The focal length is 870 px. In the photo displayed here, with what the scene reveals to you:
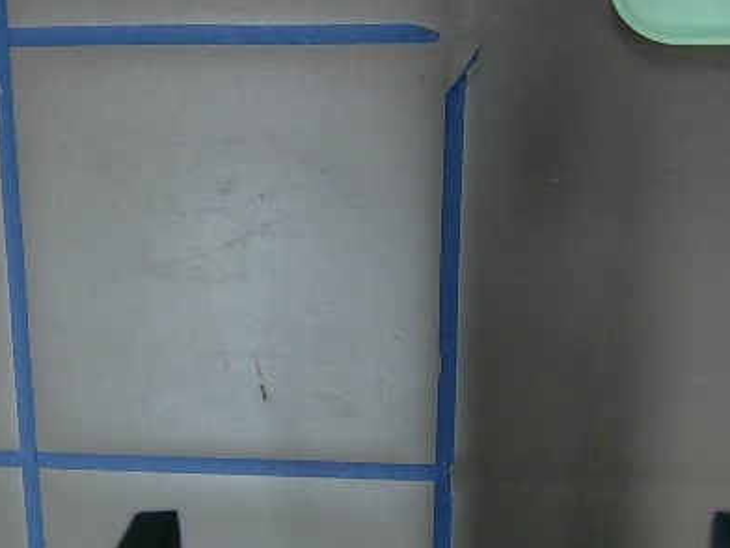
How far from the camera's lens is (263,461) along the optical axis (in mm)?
499

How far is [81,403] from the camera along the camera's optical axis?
501 millimetres

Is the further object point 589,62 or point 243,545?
point 243,545

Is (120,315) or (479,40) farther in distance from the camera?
(120,315)

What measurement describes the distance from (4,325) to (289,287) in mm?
166

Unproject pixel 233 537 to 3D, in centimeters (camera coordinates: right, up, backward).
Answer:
(-7.7, -15.4, -51.2)

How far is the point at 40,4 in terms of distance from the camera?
45.4 cm

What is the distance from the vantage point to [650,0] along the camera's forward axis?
0.429 metres

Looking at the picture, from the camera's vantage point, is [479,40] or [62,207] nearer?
[479,40]

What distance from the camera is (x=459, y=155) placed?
0.454 m

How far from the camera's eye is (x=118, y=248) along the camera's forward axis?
0.479 meters

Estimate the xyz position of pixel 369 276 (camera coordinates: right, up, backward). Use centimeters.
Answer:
(0.2, -0.1, -47.1)

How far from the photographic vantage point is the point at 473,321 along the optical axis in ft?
1.550

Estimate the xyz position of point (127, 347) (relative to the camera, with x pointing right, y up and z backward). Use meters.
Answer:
(-0.134, -0.041, -0.491)

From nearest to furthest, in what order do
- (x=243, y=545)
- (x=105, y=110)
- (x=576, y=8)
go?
(x=576, y=8), (x=105, y=110), (x=243, y=545)

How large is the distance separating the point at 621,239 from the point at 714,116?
0.077 metres

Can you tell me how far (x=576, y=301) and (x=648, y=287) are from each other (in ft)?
0.126

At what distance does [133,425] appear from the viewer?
19.75 inches

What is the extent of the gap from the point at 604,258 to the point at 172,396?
0.822 feet

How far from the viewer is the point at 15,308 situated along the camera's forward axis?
19.37 inches

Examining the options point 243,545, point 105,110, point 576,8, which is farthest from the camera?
point 243,545

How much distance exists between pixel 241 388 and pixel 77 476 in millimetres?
114

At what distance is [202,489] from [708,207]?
320mm
